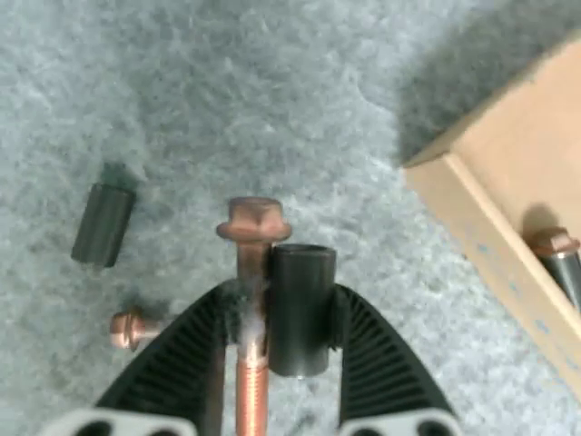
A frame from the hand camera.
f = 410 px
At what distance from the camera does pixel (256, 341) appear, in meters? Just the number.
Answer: 0.109
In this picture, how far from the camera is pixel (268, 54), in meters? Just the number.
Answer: 0.196
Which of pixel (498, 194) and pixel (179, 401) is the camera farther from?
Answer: pixel (498, 194)
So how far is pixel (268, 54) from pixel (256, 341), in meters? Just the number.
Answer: 0.141
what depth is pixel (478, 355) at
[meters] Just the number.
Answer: 0.209
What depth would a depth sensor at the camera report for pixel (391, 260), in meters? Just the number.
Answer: 0.204
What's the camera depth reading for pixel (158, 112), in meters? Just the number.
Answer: 0.192
